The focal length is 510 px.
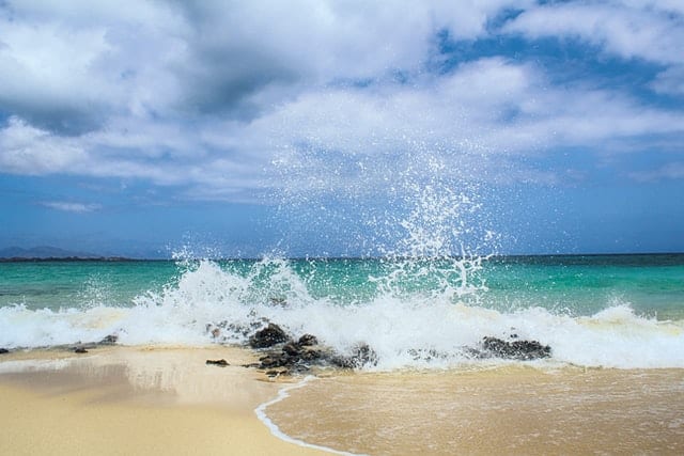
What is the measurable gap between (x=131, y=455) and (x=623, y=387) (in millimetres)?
6375

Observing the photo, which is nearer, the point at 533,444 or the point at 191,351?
the point at 533,444

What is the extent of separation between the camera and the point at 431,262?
1189 centimetres

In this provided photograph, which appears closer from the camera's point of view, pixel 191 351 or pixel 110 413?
pixel 110 413

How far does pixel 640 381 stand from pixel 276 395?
5.34m

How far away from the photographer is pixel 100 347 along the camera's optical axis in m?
10.5

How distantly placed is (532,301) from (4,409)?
16841 mm

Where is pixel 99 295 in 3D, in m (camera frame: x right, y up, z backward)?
(-10.29, -2.86, -21.56)

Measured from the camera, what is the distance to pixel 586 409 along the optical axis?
5883 millimetres

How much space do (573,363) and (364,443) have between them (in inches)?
216

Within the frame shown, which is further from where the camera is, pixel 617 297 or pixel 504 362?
pixel 617 297

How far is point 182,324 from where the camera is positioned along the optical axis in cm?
1195

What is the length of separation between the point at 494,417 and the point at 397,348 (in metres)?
3.64

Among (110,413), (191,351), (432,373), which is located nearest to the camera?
(110,413)

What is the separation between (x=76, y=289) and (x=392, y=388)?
21.0 meters

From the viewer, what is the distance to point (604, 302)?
60.6 feet

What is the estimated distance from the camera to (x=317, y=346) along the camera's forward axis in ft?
32.4

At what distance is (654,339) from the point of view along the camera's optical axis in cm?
996

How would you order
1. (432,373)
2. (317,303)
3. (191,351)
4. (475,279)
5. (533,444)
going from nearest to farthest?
1. (533,444)
2. (432,373)
3. (191,351)
4. (317,303)
5. (475,279)

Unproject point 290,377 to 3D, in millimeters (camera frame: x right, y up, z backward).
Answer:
(-802, -2314, -7848)

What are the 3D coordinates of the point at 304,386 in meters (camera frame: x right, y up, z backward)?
(-0.54, -2.26, -7.25)

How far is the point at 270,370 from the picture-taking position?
27.2 ft

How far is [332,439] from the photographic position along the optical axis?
16.0 feet
